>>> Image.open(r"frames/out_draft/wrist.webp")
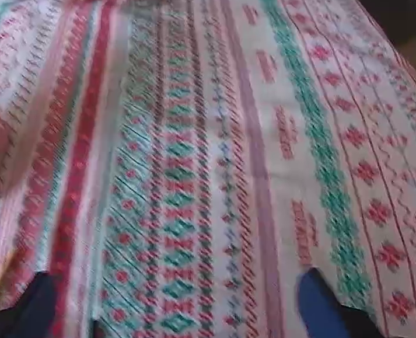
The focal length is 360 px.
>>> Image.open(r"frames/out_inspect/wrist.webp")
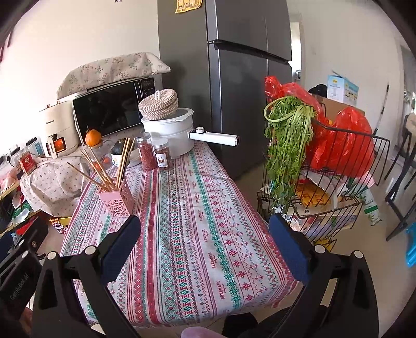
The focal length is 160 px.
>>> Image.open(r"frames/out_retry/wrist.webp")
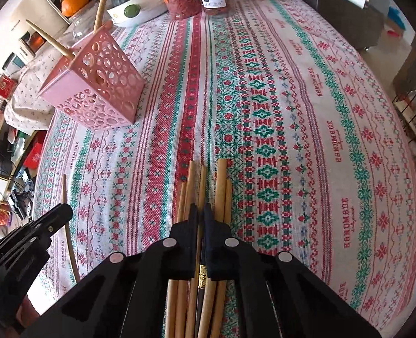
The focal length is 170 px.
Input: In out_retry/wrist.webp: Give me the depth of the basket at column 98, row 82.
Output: It's about 11.3 cm away.
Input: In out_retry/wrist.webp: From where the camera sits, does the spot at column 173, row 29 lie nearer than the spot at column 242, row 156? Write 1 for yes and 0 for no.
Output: 0
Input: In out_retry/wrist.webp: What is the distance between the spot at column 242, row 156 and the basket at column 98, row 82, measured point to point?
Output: Roughly 14.3 cm.
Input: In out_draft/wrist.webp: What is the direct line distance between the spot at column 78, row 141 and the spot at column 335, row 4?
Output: It comes to 27.7 cm.
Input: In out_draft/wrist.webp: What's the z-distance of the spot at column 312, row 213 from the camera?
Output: Depth: 20.0 cm.
